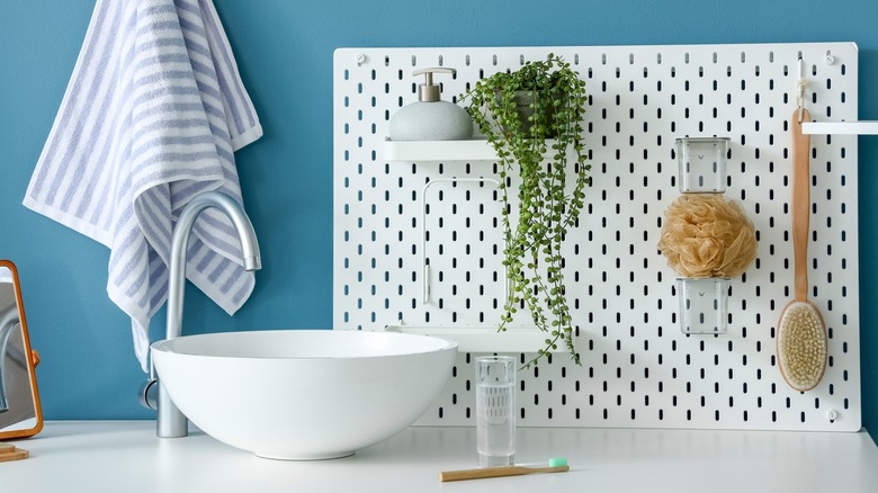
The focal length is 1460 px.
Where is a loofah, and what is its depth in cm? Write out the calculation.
Location: (707, 236)
Opposite edges: (664, 224), (755, 251)
Size in pixels = √((755 - 664)² + (251 - 224)²) = 95 px
Physical size ≈ 13.2 cm
Depth = focal length × physical size / size in pixels = 1460 × 13.2 / 95 = 202.9 cm
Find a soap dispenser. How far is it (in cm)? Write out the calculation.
Location: (431, 115)
Opposite edges: (394, 115), (472, 119)
Size in pixels = √((472 - 394)² + (119 - 115)²) = 78 px
Physical size ≈ 10.9 cm
Depth = focal length × physical size / size in pixels = 1460 × 10.9 / 78 = 204.0 cm
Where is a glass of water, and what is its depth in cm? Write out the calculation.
Location: (495, 410)
Opposite edges: (495, 356), (495, 466)
Size in pixels = 466 - 356 = 110 px
Physical size ≈ 14.1 cm
Depth = focal length × physical size / size in pixels = 1460 × 14.1 / 110 = 187.1 cm
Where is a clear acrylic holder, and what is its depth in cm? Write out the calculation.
Location: (702, 164)
Opposite edges: (701, 137), (702, 193)
Size in pixels = √((702 - 701)² + (193 - 137)²) = 56 px
Physical size ≈ 7.8 cm
Depth = focal length × physical size / size in pixels = 1460 × 7.8 / 56 = 203.4 cm
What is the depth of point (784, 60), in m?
2.102
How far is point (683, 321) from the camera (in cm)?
207.7
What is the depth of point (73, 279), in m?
2.189
